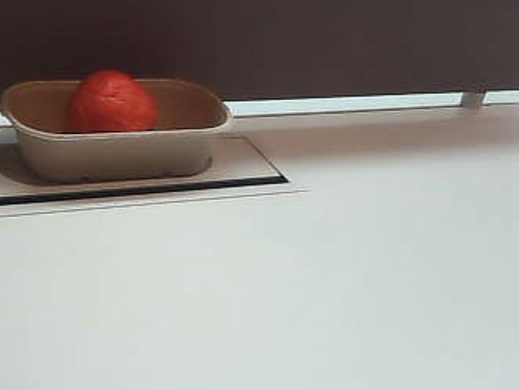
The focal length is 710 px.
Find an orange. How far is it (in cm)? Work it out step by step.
Position in the image: (111, 102)
Opposite edges: (70, 101), (155, 101)
Span in pixels = 155 - 70 = 85 px
True span ≈ 6.8 cm
Distance from the camera = focal length · true span / span in pixels = 710 · 6.8 / 85 = 56.8 cm
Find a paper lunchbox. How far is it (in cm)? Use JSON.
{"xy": [116, 150], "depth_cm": 55.3}
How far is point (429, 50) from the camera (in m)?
0.741
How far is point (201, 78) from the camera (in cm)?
67.3
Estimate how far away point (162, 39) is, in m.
0.636
